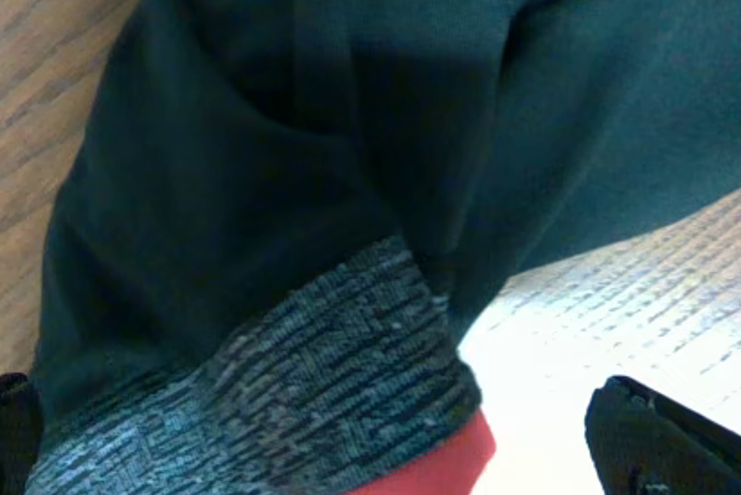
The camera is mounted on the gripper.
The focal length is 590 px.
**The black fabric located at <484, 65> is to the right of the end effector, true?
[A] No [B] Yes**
[B] Yes

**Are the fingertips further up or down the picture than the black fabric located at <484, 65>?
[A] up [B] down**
[B] down

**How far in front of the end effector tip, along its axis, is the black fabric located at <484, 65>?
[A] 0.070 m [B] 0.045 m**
[A] 0.070 m

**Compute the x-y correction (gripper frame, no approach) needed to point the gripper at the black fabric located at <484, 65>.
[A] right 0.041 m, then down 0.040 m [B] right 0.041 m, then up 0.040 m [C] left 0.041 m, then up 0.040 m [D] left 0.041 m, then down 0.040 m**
[B] right 0.041 m, then up 0.040 m

